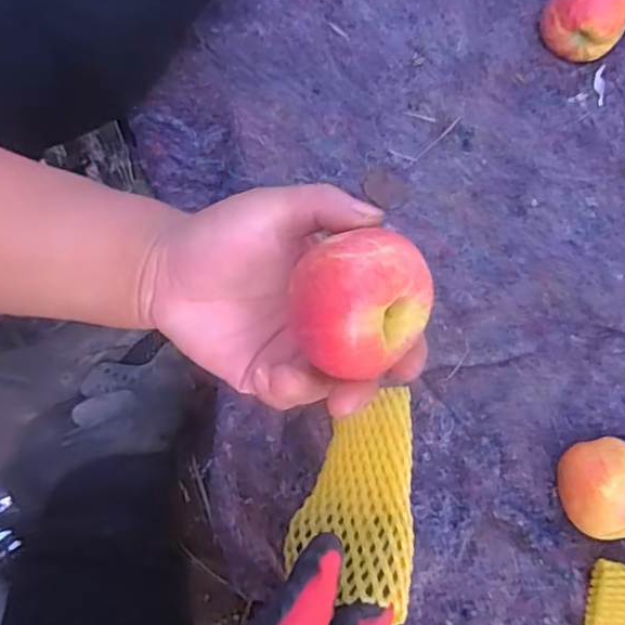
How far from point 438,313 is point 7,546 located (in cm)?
40.7

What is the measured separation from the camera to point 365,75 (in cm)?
67.2

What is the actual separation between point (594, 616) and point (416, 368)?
0.26 meters

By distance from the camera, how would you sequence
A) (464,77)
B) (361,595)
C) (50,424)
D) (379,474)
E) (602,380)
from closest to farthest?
(361,595)
(379,474)
(50,424)
(602,380)
(464,77)

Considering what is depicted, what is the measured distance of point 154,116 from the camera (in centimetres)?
66.1

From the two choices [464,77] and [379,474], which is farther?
[464,77]

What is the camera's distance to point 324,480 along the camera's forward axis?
43.4 cm

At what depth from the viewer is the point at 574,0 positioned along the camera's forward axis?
23.07 inches

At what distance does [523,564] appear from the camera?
476 millimetres

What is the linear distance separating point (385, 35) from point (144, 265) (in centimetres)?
44.9

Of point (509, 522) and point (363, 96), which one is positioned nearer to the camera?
point (509, 522)

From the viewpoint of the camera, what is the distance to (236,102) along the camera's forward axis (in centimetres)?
67.2

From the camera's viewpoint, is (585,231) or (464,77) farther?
(464,77)

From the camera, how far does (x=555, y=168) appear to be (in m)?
0.60

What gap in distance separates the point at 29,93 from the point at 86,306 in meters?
0.29

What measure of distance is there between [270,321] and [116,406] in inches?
6.68

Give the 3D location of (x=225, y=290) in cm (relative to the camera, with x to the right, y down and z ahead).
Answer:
(-4.6, -1.2, 35.6)

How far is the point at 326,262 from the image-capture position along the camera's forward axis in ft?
0.97

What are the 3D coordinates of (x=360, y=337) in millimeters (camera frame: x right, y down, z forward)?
(22, 11, 288)

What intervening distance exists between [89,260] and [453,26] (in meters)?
0.49

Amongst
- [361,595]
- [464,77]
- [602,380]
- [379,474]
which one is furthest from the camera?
[464,77]

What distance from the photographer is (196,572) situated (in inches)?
19.61

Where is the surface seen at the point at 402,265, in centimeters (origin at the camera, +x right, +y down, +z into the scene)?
(4.1, -2.1, 29.3)
